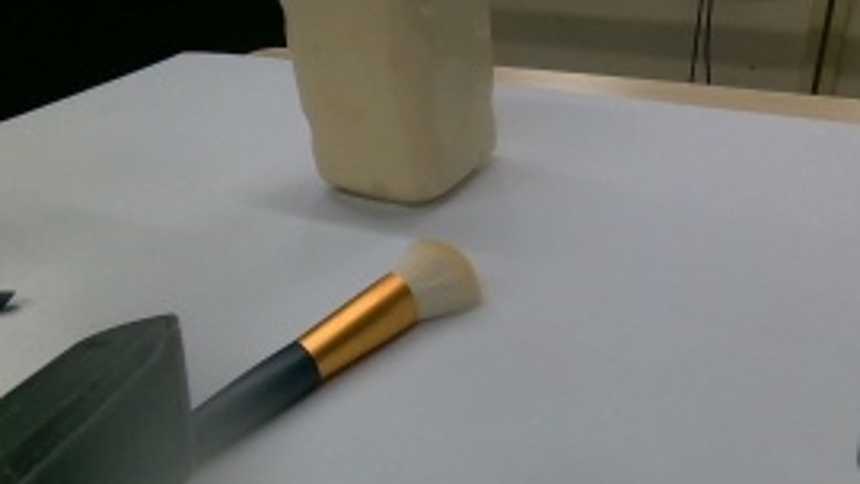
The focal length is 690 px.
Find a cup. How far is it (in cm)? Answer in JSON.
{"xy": [383, 4], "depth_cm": 29.1}
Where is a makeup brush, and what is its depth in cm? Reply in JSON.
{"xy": [425, 288], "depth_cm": 26.5}
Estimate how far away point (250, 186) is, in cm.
40.1
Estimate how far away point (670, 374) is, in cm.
23.8
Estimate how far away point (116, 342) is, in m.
0.078
